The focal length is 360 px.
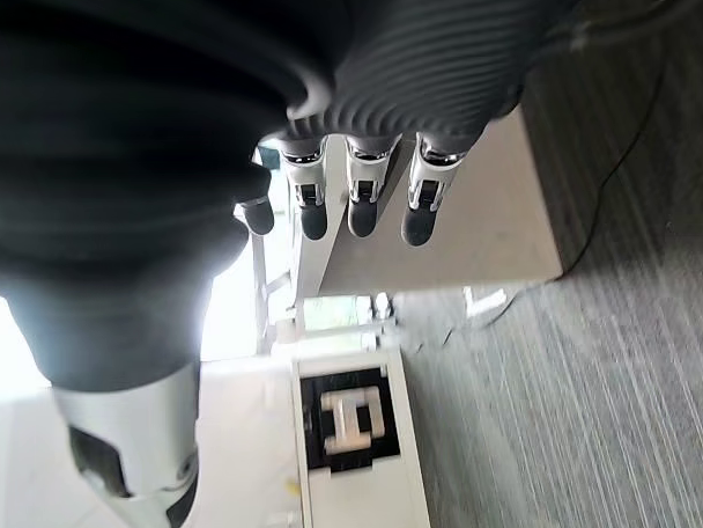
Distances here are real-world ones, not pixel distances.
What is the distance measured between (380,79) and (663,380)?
964 mm

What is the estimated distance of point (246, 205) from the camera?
0.579 ft

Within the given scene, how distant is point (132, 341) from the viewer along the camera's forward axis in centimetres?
6.8

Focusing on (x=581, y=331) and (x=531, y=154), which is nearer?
(x=581, y=331)

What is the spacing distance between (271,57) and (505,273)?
1.024 metres

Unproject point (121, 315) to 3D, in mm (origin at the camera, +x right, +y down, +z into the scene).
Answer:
(-43, 10, 65)

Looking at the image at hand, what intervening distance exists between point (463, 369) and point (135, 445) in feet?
5.223

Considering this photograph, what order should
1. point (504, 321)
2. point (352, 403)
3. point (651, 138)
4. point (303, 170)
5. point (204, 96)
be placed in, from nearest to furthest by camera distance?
point (204, 96), point (303, 170), point (651, 138), point (504, 321), point (352, 403)

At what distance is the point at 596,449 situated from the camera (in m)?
0.915

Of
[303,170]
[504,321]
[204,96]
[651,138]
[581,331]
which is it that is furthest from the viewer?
[504,321]

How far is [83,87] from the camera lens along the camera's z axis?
5.0cm

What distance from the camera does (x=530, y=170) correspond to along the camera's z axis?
1.094 metres

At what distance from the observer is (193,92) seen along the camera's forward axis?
5.8 cm

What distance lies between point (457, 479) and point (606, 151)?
4.819 ft

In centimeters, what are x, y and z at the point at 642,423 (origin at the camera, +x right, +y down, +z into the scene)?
(63.3, 34.7, 79.9)

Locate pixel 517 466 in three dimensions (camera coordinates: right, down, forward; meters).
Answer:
(0.557, 0.681, 1.215)

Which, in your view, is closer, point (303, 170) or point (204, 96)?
point (204, 96)

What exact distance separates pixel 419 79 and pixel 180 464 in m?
0.123

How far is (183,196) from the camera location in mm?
63

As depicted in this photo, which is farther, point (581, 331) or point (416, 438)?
point (416, 438)

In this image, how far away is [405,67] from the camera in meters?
0.080

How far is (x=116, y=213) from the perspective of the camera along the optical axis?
5.7 centimetres
